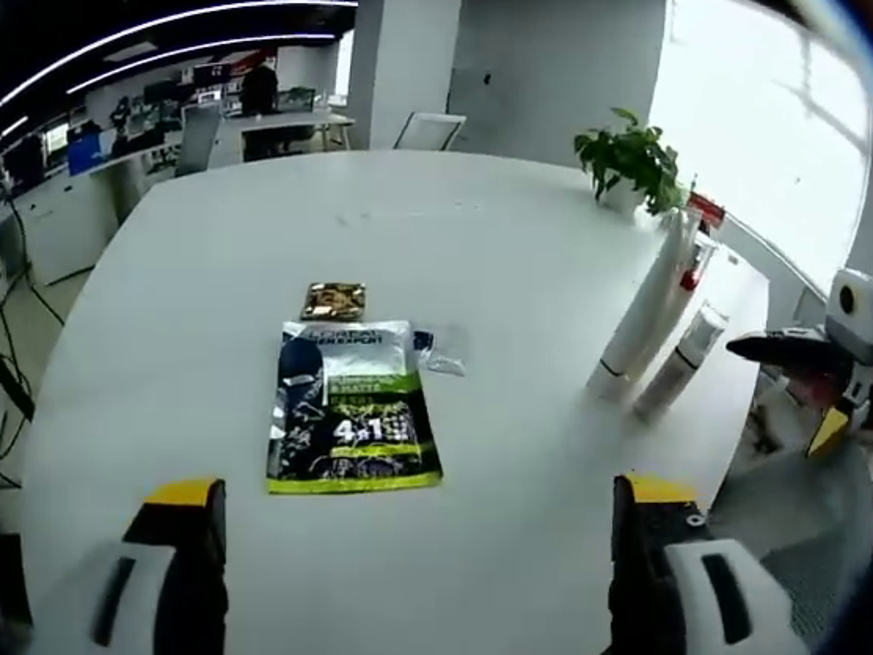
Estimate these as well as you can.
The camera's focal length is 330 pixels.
[INFO] depth order the small gold packet vs the green sachet - farther: small gold packet
[INFO] breadth of the green sachet (mm): 117
[INFO] distance the green sachet at pixel x=349, y=415 to the small gold packet at pixel x=333, y=300 (mm): 146
